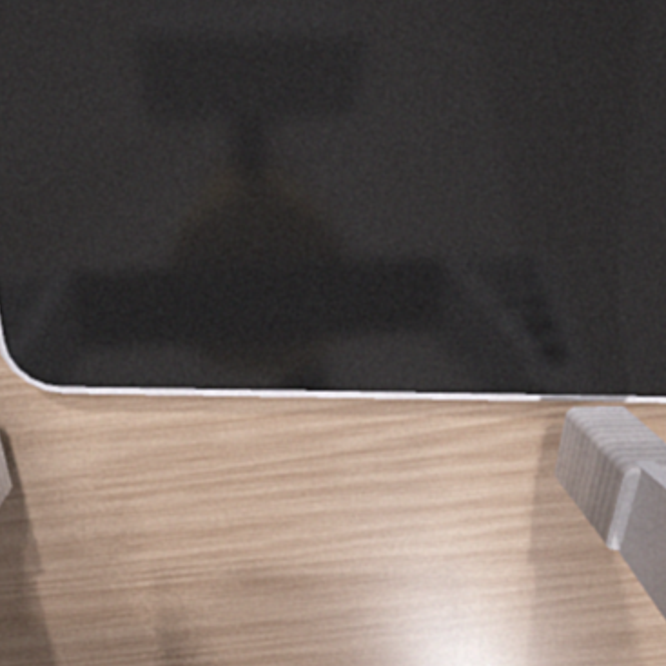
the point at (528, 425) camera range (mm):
112
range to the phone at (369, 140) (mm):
79
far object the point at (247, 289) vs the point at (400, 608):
point at (400, 608)
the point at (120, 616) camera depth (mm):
120
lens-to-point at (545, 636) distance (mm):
138
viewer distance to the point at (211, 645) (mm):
127
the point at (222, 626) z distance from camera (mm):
125
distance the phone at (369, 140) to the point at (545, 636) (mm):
125
